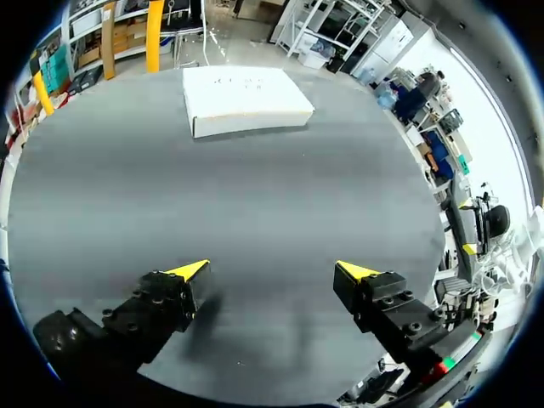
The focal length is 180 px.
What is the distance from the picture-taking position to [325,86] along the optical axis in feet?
1.41

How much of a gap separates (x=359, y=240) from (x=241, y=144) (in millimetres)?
226

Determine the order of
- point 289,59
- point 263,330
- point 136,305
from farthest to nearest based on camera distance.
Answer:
point 289,59 > point 263,330 > point 136,305

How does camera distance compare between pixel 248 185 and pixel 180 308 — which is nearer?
pixel 180 308

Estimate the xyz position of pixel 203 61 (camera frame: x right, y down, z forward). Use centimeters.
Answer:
(-80.6, -159.3, 150.2)

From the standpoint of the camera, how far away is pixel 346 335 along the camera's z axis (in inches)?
7.12

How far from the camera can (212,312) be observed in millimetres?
149

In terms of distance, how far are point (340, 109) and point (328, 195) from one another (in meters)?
0.27

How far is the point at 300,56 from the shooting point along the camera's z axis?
2.19 metres

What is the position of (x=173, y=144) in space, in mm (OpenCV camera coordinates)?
(-132, -73, 205)

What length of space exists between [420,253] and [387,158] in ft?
0.84

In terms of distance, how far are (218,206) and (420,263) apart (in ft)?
1.44

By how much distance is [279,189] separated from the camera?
23.3 centimetres

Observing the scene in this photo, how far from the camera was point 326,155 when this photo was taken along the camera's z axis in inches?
11.59

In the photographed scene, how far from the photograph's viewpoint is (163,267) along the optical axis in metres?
0.15

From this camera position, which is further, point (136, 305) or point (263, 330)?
point (263, 330)

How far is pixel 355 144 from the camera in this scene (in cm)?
34.9

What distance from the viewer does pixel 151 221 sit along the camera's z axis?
16.2 centimetres

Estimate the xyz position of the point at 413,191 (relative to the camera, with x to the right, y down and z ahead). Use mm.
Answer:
(391, -22, 390)

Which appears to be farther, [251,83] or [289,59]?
[289,59]

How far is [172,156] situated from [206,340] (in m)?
0.22

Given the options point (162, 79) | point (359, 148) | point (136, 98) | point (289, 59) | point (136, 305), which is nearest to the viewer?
point (136, 305)

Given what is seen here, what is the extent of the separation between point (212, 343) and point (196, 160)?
21.5 centimetres
